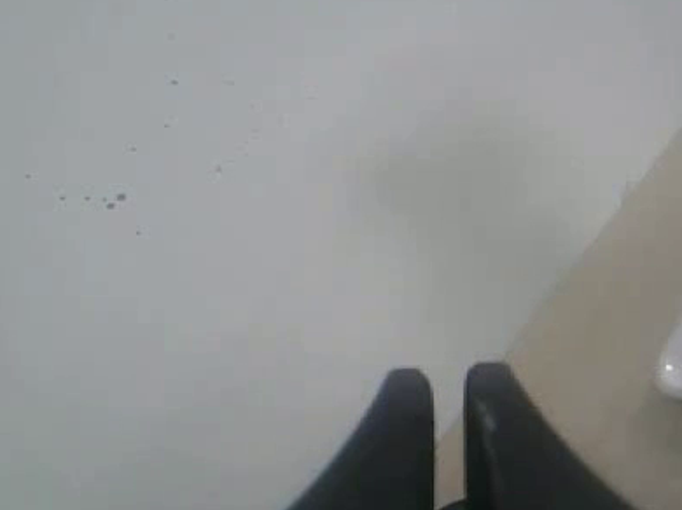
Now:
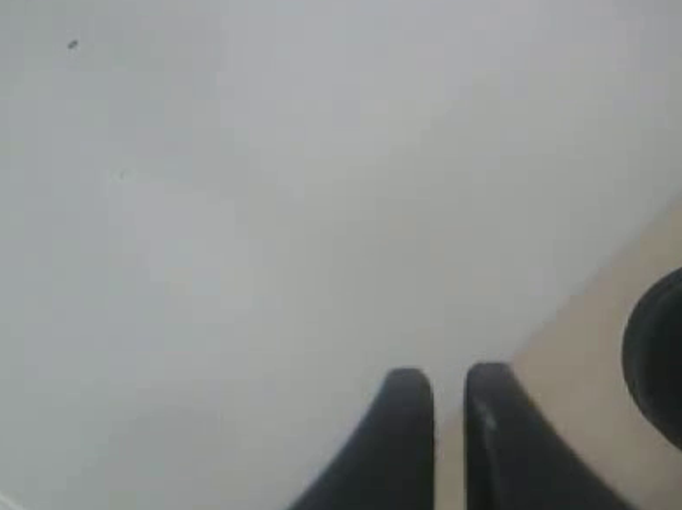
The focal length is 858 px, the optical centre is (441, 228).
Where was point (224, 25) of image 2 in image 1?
out of view
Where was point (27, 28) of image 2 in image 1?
out of view
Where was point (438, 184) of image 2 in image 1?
[208, 439]
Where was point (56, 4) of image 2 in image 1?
out of view
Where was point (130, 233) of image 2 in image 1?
out of view
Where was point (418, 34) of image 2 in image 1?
[181, 291]
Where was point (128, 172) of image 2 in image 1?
out of view
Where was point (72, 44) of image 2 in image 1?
out of view
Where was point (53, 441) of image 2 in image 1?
out of view
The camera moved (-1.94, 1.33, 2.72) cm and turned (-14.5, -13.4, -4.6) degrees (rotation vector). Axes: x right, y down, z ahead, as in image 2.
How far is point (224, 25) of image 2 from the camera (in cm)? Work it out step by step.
In image 1: out of view, so can't triangulate
Depth by eye: about 60.9 cm
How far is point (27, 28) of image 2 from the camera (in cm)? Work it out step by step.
In image 1: out of view, so can't triangulate
Depth by eye: about 59.3 cm
